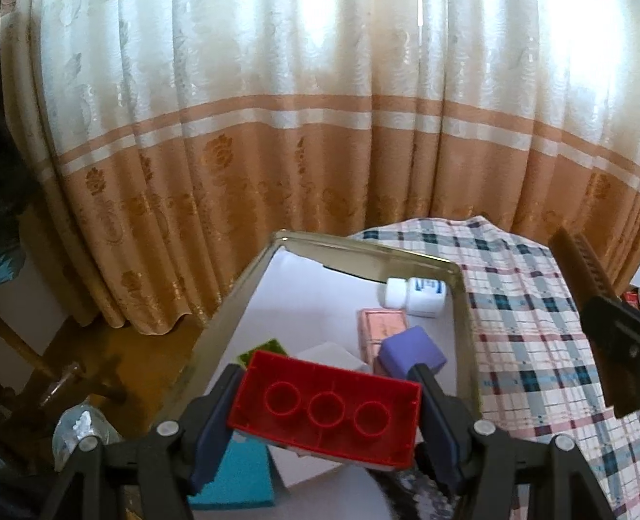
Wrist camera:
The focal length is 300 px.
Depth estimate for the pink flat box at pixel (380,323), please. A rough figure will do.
25cm

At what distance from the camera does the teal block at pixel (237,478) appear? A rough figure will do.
13cm

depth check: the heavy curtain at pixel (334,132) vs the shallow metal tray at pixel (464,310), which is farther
the heavy curtain

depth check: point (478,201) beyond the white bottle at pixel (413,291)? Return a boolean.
true

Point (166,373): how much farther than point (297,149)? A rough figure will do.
32cm

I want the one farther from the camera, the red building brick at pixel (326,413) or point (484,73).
point (484,73)

